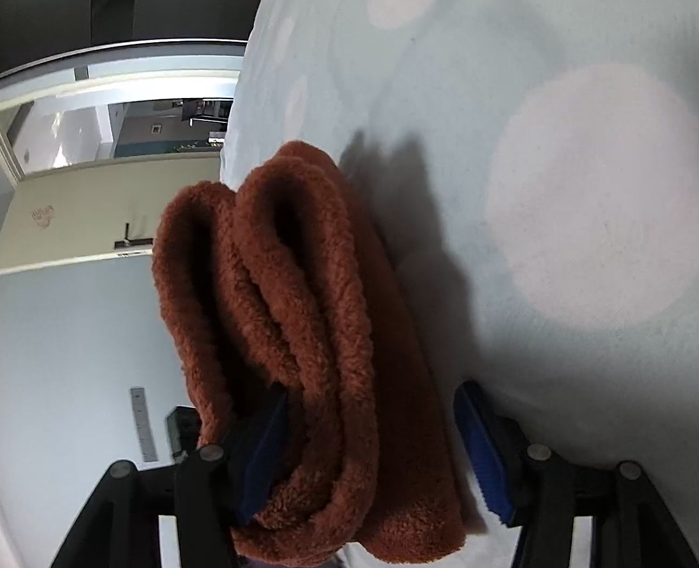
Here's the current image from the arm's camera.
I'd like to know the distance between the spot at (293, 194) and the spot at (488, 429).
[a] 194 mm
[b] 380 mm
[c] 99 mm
c
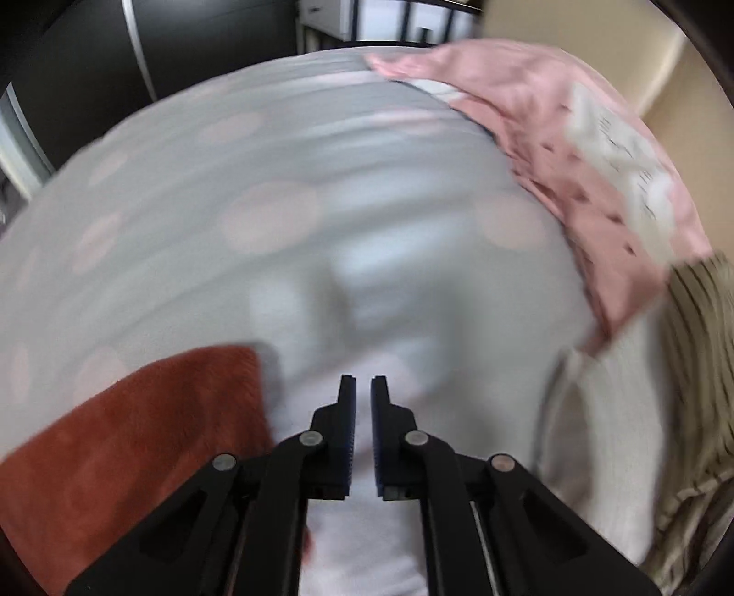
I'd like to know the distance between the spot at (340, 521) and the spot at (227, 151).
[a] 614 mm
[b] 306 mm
b
